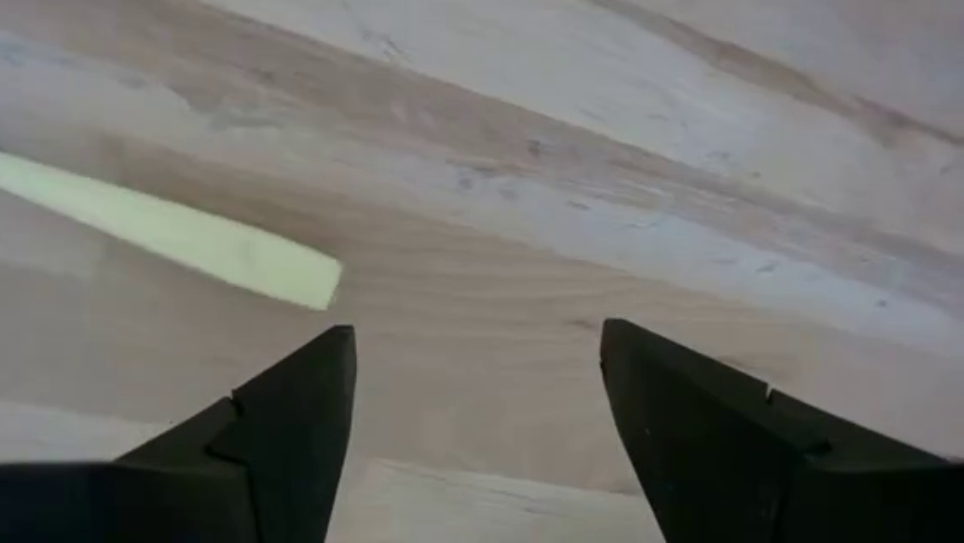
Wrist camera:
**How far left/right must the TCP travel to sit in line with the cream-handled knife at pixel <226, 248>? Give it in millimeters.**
Left: 72 mm.

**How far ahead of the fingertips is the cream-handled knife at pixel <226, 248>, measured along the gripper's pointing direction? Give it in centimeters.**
About 6.6 cm.

